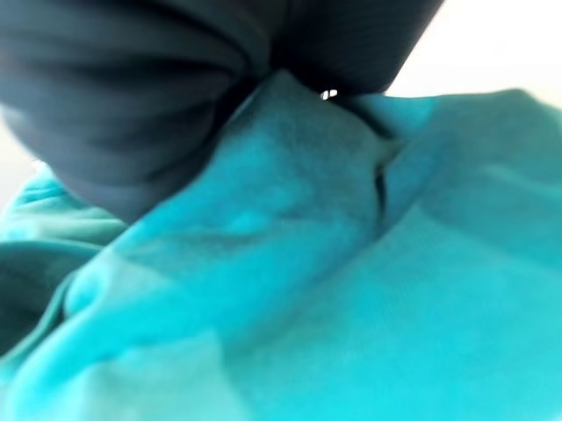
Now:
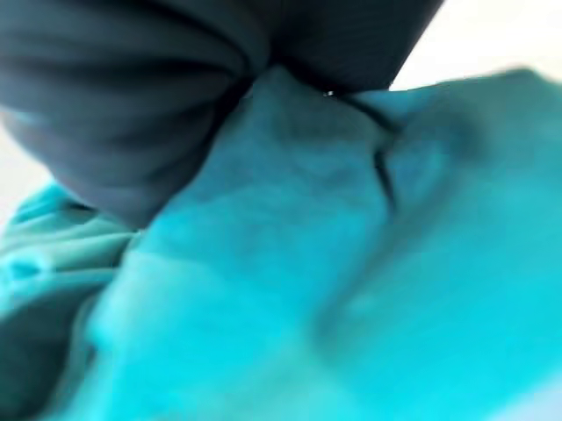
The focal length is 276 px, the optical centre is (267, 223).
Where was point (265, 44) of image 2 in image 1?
on the gripper
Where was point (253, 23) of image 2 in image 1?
on the gripper
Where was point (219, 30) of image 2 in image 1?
on the gripper
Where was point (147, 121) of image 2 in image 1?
on the gripper
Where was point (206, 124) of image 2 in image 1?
on the gripper
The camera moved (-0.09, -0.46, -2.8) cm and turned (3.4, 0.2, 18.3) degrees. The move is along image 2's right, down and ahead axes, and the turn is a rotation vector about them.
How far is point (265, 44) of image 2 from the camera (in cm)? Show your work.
Match in image 1: it moves with the camera, so can't triangulate
Depth ≈ 7.4 cm
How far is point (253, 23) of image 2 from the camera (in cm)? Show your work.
Match in image 1: it moves with the camera, so can't triangulate
Depth ≈ 6.4 cm
